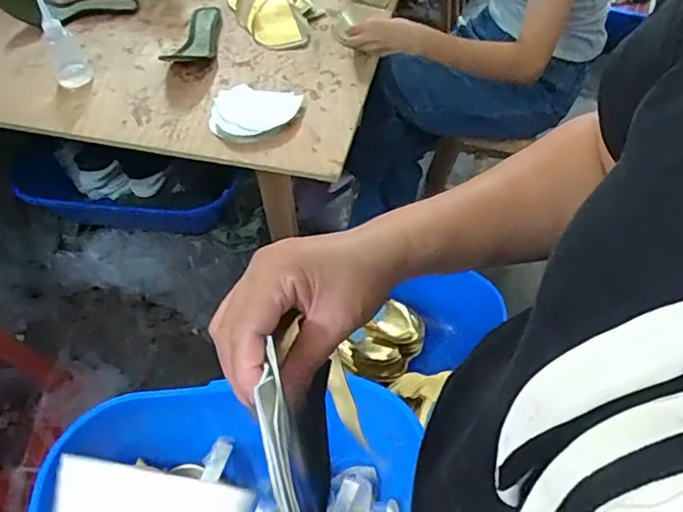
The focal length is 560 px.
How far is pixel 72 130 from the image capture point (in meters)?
0.972

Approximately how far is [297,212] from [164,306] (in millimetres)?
472

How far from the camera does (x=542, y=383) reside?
196 mm

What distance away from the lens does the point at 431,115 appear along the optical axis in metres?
1.152

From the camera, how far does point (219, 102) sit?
0.981m

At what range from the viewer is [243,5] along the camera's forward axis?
3.871 ft

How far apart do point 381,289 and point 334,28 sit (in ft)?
3.114

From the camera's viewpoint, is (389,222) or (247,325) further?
(389,222)

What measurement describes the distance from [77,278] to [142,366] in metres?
0.409

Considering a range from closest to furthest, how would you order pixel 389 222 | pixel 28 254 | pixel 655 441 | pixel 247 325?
pixel 655 441
pixel 247 325
pixel 389 222
pixel 28 254

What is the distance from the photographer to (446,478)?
1.026 feet

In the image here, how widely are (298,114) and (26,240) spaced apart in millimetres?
1026

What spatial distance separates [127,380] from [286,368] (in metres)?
1.237

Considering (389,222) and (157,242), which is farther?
(157,242)

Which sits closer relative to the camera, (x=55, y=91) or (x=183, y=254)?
(x=55, y=91)

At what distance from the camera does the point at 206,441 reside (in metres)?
0.851

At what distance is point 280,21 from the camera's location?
111.8cm

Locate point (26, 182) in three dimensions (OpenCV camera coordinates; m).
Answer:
(-0.873, -0.204, 1.552)

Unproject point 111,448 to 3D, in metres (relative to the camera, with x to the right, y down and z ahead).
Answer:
(-0.328, 0.274, 0.808)

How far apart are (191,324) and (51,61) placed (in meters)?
0.754

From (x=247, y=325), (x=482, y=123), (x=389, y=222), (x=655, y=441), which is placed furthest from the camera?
(x=482, y=123)

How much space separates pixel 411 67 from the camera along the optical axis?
1.109 m

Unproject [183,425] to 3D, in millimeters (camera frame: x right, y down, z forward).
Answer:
(-231, 248, 831)
